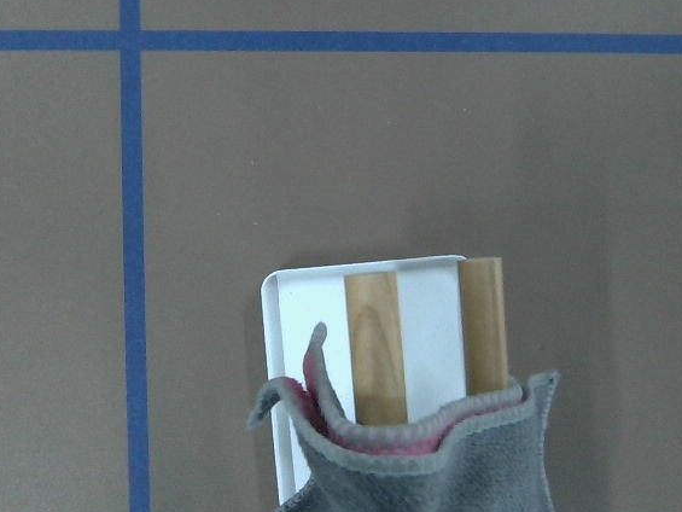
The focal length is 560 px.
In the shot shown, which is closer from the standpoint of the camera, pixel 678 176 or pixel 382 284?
pixel 382 284

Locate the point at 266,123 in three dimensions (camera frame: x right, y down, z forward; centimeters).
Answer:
(-3.7, -6.6, 28.2)

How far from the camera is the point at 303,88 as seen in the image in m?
0.282

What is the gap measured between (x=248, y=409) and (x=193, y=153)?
13.0 centimetres

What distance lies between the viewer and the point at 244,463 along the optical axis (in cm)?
28.3

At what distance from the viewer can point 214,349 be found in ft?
0.925

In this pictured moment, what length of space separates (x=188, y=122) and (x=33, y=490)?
197 mm

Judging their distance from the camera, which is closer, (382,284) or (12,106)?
(382,284)

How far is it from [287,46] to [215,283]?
4.87 inches

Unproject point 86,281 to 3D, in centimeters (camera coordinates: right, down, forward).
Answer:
(-12.5, 1.3, 27.9)

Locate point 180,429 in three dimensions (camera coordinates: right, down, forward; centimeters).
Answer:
(-8.0, 8.6, 28.2)

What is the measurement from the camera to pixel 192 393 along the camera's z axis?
11.10 inches

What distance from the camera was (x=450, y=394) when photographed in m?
0.285

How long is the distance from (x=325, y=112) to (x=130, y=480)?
20.7 cm

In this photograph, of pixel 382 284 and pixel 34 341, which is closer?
pixel 382 284

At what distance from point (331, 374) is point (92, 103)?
0.584ft

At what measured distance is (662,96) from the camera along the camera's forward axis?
289 mm

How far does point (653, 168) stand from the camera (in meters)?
0.289

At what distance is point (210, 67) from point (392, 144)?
0.098m

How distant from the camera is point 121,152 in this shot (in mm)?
279

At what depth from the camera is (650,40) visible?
0.288m
